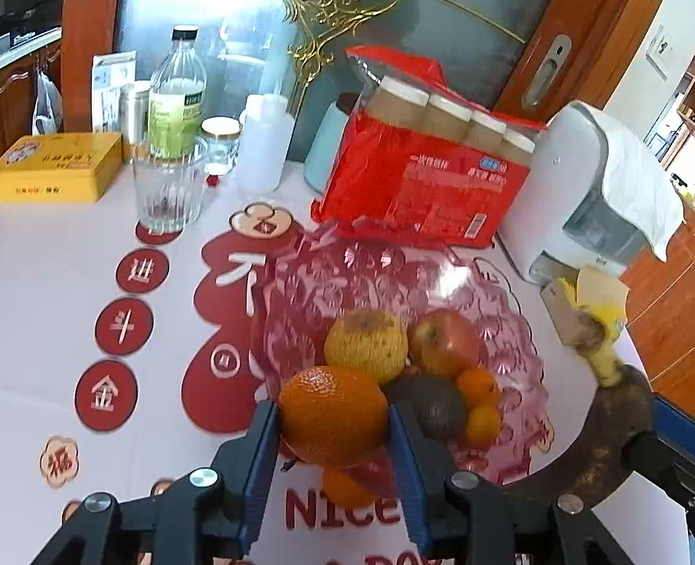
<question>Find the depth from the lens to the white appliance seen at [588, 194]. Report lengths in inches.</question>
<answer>15.7 inches</answer>
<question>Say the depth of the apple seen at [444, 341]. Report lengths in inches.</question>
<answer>12.0 inches</answer>
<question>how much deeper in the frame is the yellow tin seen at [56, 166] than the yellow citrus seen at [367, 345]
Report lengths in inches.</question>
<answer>1.7 inches</answer>
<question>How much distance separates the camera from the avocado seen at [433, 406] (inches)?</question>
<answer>9.7 inches</answer>
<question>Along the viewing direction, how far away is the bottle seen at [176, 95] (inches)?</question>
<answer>13.9 inches</answer>
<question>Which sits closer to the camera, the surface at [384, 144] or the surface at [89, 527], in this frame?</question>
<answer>the surface at [89, 527]</answer>
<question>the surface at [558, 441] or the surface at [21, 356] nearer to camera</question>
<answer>the surface at [21, 356]</answer>
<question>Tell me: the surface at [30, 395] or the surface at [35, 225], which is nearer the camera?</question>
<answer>the surface at [30, 395]</answer>
